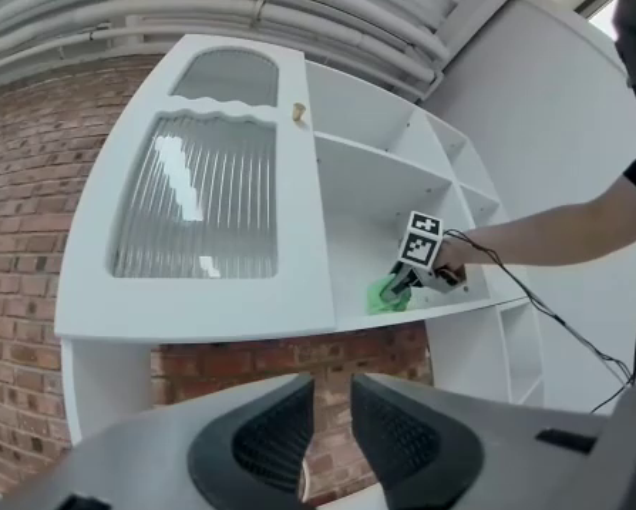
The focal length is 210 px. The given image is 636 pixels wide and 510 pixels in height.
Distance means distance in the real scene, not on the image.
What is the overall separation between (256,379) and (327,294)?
36.8 cm

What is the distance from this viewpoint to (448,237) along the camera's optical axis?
358 millimetres

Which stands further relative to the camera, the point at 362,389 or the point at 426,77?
the point at 426,77

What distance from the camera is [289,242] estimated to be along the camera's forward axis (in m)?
0.247

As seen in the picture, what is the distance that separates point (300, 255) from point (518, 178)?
3.922ft

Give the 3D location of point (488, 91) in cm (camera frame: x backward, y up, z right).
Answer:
(-87.0, 96.9, 96.6)

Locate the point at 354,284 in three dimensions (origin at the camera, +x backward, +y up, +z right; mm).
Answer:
(-559, -77, 98)

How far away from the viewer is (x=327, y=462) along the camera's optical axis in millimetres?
422

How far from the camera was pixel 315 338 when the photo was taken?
0.541 m

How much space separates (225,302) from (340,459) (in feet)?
1.866

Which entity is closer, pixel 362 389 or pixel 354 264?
pixel 362 389

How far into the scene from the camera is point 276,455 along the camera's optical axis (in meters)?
0.070

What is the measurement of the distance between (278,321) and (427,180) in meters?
0.493

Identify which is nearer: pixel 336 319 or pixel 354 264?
pixel 336 319

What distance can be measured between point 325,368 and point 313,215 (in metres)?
0.427

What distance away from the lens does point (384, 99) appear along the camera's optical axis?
1.901ft

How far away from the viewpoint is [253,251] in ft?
0.771

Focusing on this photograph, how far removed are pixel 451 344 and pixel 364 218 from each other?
44.1cm

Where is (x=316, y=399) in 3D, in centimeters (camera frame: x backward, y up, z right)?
(-48.3, -36.9, -0.7)

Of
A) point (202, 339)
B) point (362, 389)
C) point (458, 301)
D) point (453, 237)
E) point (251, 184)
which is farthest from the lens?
point (458, 301)

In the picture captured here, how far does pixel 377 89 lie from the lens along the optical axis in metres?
0.551

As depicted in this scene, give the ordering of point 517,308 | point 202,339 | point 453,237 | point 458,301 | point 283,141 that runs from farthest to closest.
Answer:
point 517,308
point 458,301
point 453,237
point 283,141
point 202,339

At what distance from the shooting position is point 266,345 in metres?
0.496
